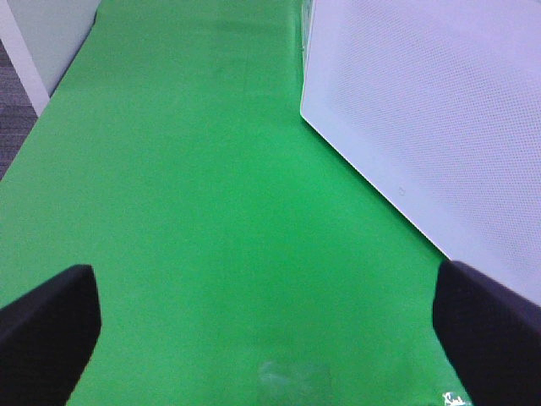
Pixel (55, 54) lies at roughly 61.0 centimeters from the camera.
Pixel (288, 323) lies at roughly 37.5 centimeters from the camera.
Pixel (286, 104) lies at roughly 58.8 centimeters from the camera.
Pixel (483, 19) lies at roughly 29.0 centimeters from the camera.
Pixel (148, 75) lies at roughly 62.5 centimeters from the camera.
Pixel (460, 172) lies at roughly 36.0 centimeters from the camera.
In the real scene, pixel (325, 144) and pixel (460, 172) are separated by 20.2 centimeters, point to point.
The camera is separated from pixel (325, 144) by 53.5 centimeters.
